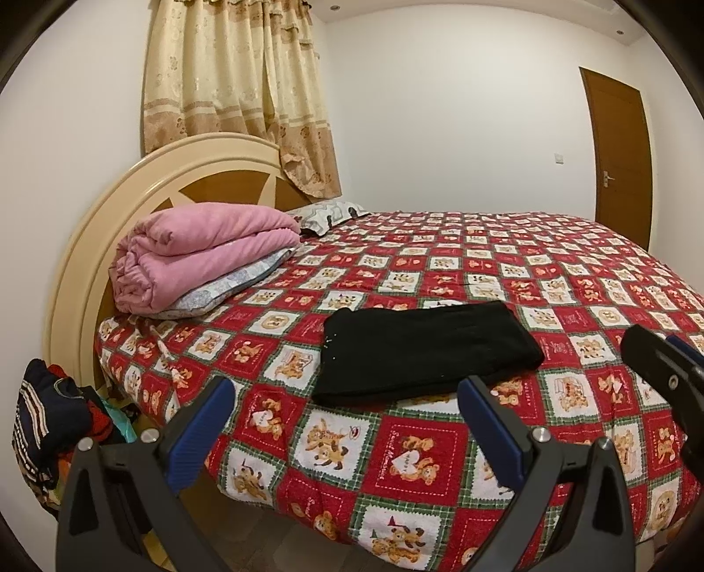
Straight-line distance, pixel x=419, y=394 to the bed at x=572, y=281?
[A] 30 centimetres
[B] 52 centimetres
B
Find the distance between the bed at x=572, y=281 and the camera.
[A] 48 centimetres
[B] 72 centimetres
A
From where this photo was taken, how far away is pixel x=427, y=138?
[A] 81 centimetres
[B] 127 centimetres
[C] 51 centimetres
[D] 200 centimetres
D
